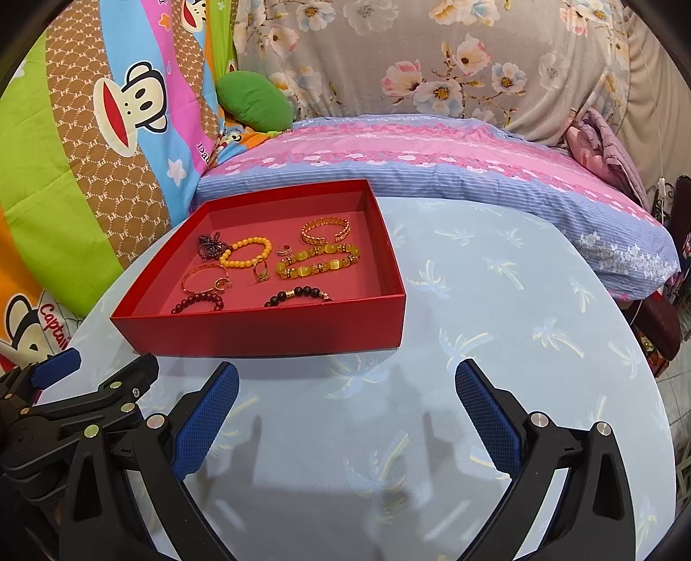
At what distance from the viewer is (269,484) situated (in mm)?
120

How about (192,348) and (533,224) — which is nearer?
(192,348)

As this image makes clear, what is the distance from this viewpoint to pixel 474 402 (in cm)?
8.6

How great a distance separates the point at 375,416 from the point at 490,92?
4.174ft

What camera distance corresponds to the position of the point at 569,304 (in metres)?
0.20

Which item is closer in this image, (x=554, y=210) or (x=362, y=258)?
(x=362, y=258)

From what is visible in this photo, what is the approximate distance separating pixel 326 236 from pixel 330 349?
0.17m

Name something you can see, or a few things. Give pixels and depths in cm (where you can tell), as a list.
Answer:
- round light-blue table (496,302): 21.4 cm
- gold cuff (324,230): 33.1 cm
- amber bead bracelet (319,261)
- yellow bead bracelet (245,255)
- red box (258,332): 17.0 cm

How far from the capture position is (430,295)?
0.749ft

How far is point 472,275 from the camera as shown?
0.802 feet

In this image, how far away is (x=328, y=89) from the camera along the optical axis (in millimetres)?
933

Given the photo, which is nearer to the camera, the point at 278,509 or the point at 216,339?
the point at 278,509

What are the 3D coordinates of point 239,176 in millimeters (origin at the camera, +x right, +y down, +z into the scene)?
(-216, -229, 473)

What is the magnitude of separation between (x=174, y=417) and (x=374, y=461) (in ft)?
0.37

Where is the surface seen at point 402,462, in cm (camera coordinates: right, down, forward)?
(3.2, 9.8, 12.7)

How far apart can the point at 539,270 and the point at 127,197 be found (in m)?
0.59

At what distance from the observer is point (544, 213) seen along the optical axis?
378 millimetres

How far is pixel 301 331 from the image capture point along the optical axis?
6.71 inches
